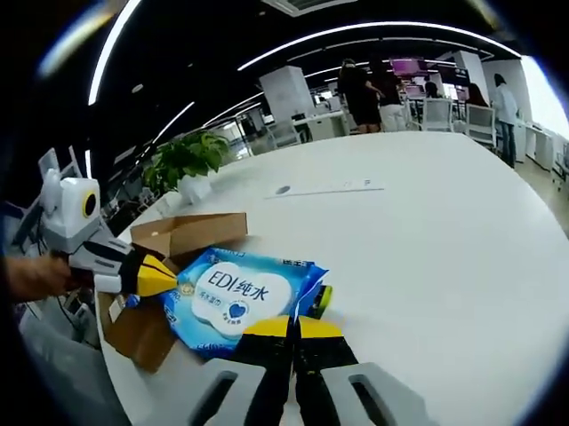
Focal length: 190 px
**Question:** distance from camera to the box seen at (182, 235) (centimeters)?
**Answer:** 21.5 cm

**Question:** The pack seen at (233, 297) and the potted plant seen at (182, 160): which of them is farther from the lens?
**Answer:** the potted plant

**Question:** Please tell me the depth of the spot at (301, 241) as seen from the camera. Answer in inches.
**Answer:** 11.4 in

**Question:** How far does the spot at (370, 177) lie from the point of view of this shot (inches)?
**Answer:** 15.6 in

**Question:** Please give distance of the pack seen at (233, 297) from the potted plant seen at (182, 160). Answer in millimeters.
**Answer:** 648 mm

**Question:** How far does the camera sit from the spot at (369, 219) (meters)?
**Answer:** 0.279 m

